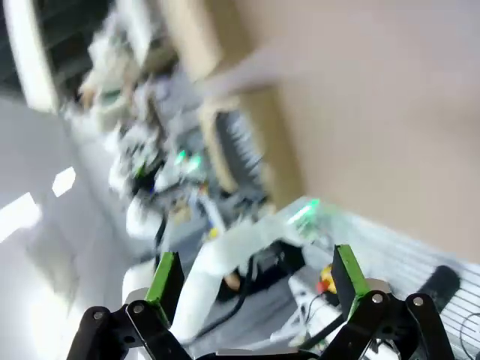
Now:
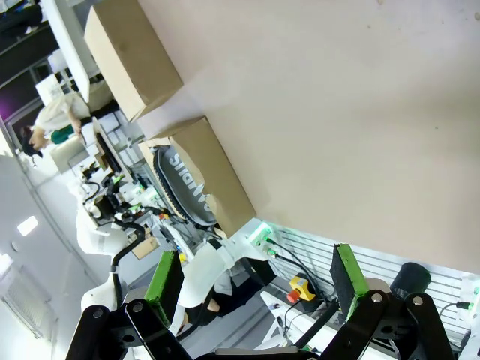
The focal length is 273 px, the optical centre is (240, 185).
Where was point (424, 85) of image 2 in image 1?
out of view
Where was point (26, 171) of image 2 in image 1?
[68, 130]
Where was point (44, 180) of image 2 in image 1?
[86, 141]
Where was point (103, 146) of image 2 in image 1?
[153, 113]
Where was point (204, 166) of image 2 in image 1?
[263, 136]
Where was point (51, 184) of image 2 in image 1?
[93, 147]
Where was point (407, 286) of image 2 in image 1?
[439, 289]
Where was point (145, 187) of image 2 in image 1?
[188, 158]
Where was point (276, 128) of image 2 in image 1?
[344, 105]
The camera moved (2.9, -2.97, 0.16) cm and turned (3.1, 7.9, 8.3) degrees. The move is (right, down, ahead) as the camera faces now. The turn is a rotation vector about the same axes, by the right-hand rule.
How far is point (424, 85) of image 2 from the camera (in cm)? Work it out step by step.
In image 1: out of view, so can't triangulate
Estimated depth ≈ 17.8 cm
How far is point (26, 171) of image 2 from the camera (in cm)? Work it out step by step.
In image 1: (68, 130)
Lens distortion: too large to triangulate
Estimated depth ≈ 466.5 cm
